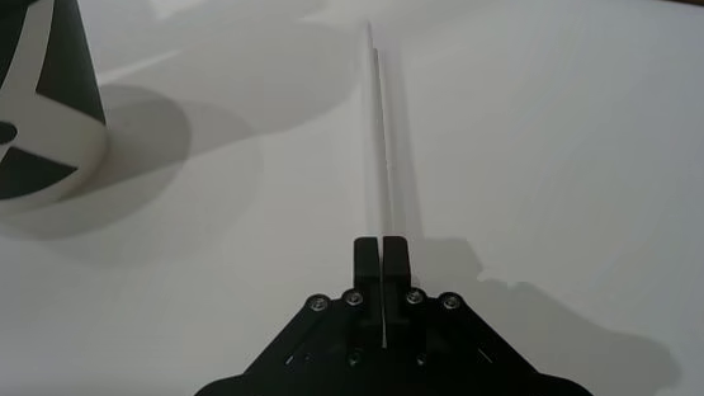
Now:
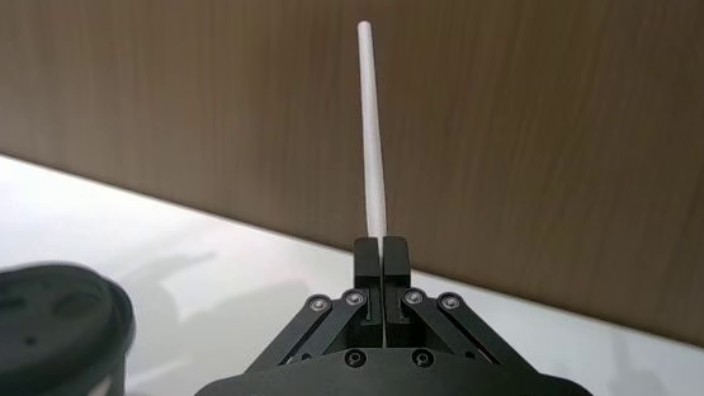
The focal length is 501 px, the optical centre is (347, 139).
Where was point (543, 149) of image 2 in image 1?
out of view
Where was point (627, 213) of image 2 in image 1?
out of view
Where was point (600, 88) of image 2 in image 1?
out of view
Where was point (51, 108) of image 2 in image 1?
out of view
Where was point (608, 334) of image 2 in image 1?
[663, 12]
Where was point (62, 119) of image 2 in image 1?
out of view
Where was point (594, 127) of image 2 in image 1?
out of view
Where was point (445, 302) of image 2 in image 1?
on the gripper
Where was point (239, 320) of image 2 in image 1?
[230, 15]
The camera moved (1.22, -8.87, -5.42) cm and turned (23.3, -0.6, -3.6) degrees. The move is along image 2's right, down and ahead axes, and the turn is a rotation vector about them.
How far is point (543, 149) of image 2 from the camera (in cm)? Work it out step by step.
Same point in image 1: out of view, so can't triangulate
Depth by eye ≈ 37.1 cm
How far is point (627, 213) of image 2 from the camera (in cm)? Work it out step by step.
Same point in image 1: out of view, so can't triangulate
Depth by eye ≈ 36.4 cm
